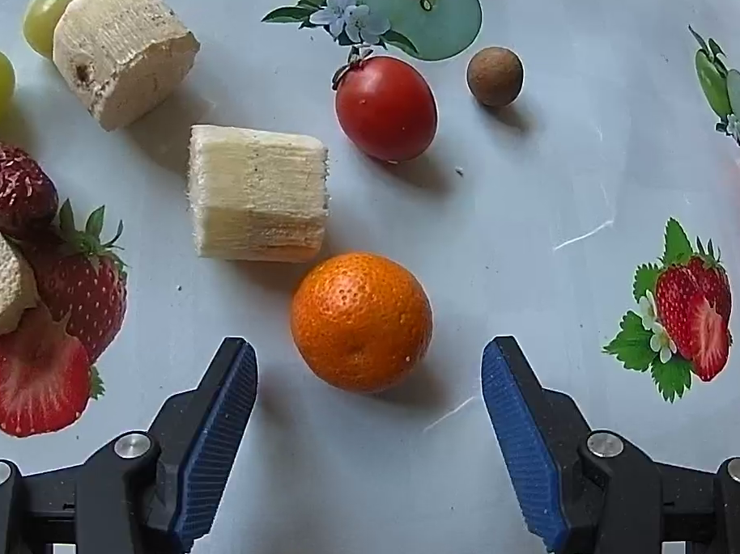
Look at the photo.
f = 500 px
The longer of the small brown fruit at (x=494, y=74) and the tomato at (x=385, y=106) in real life is the tomato.
the way the small brown fruit at (x=494, y=74) has to move sideways to be horizontally centred in the shot: left.
The translation of the small brown fruit at (x=494, y=74) that puts it where the tomato at (x=385, y=106) is, in camera coordinates, is 4.0 cm left, 1.9 cm down and 2.6 cm back.
